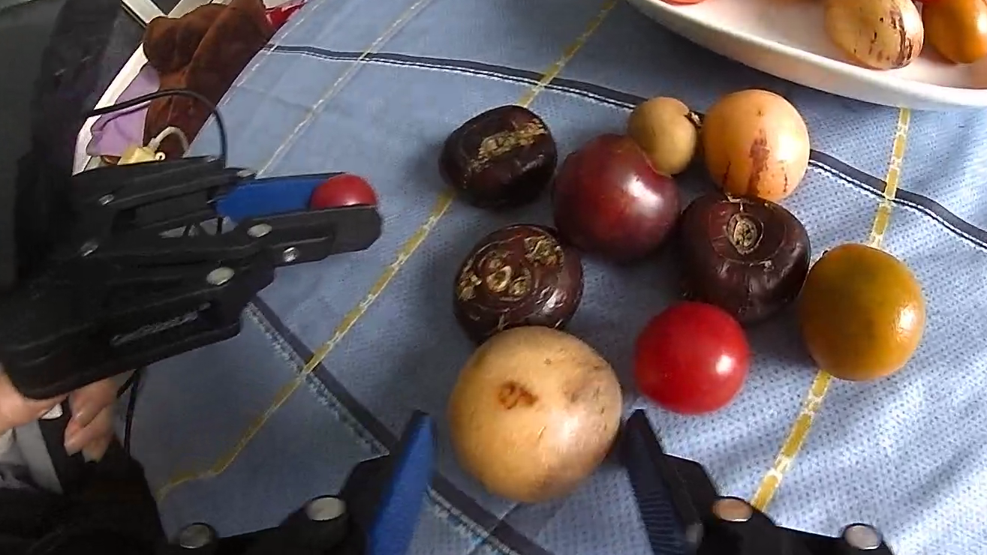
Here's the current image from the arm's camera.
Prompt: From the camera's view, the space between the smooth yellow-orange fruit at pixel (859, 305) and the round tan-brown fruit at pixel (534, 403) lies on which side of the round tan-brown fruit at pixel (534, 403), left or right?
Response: right

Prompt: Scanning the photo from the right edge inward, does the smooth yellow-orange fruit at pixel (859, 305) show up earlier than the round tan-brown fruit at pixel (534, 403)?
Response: yes

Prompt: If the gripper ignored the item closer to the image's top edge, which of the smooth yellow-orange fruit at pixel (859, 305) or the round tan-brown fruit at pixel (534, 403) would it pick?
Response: the round tan-brown fruit

